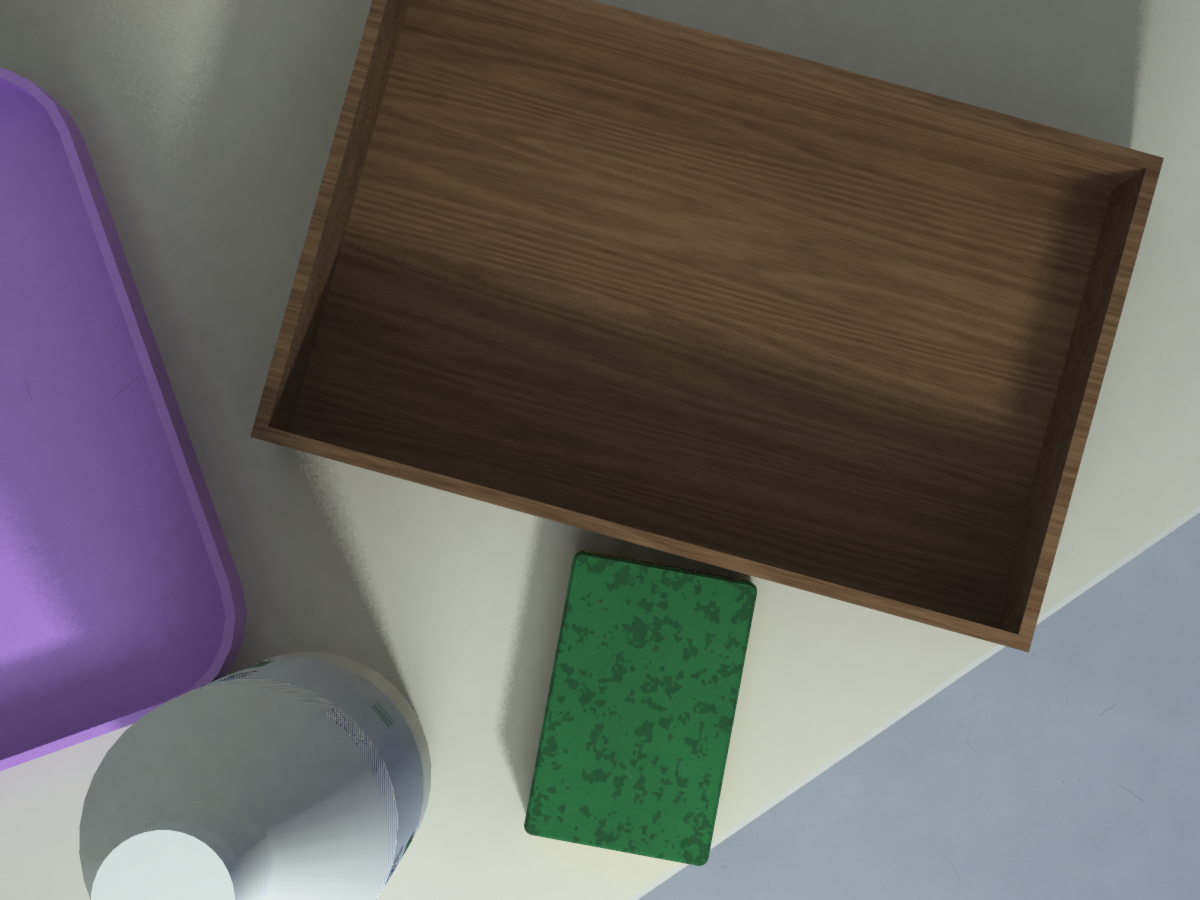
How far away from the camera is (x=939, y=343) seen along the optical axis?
2.990ft

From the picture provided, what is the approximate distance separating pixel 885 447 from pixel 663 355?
2.92 inches

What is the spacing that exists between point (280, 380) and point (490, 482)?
0.087 meters

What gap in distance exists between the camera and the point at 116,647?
91.0 cm

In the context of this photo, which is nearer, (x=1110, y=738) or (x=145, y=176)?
(x=145, y=176)

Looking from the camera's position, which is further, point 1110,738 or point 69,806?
point 1110,738

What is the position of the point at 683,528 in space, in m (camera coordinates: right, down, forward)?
(0.026, 0.024, 0.910)

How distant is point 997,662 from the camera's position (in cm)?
152.2

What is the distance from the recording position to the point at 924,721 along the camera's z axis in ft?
4.990

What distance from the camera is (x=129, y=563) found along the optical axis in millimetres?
910

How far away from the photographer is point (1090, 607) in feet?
4.994

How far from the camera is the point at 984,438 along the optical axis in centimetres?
91.1

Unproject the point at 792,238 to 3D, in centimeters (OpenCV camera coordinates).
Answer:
(6.0, -6.5, 91.2)

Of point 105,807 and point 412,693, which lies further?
point 412,693

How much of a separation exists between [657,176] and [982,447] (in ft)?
0.429

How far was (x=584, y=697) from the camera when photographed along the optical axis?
882 millimetres

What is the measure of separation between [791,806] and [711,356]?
648mm
